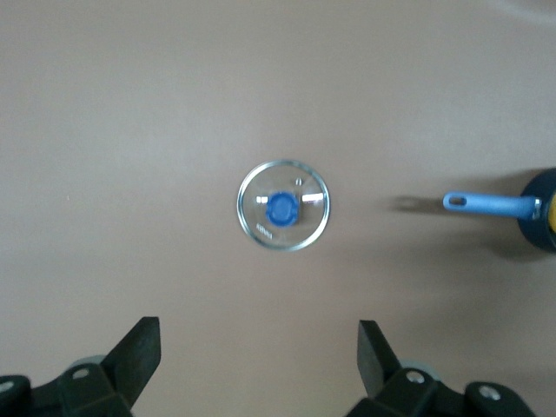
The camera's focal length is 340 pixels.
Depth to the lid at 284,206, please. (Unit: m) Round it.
0.58 metres

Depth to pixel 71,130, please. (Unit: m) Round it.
0.64 metres

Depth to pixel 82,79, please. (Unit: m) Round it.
0.62 metres

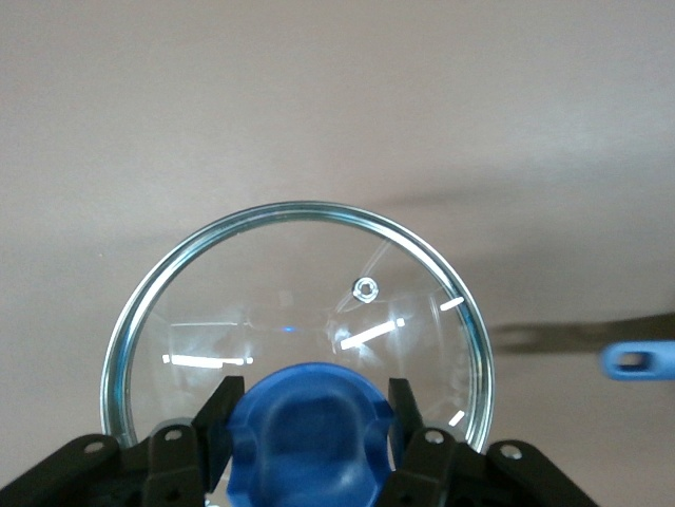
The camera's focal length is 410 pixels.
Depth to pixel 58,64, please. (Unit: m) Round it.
0.36 metres

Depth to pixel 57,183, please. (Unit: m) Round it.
0.37 metres

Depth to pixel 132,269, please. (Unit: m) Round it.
0.38 metres

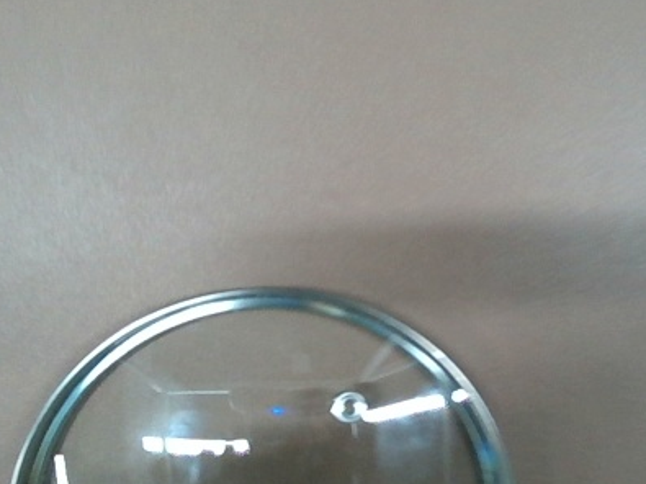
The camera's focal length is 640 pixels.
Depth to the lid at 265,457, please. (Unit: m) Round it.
0.22 metres

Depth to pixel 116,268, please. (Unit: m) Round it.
0.22 metres

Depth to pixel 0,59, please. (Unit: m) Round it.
0.22 metres

